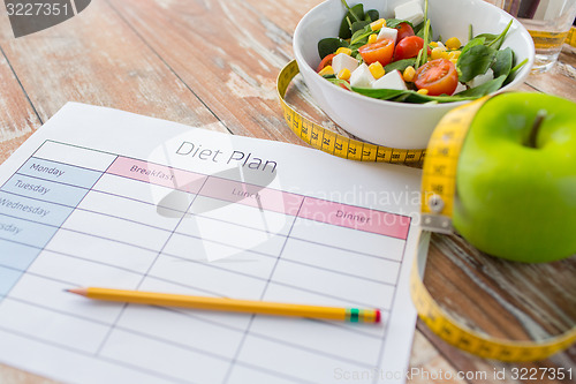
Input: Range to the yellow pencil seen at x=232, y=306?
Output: The depth is 18.0 inches.
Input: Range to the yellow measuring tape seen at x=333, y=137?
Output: The depth is 22.1 inches.
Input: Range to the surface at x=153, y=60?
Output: The depth is 26.8 inches.
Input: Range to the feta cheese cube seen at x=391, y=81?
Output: The depth is 21.1 inches.
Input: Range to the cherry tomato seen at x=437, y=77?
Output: The depth is 21.3 inches.
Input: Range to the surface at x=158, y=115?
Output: The depth is 24.1 inches.
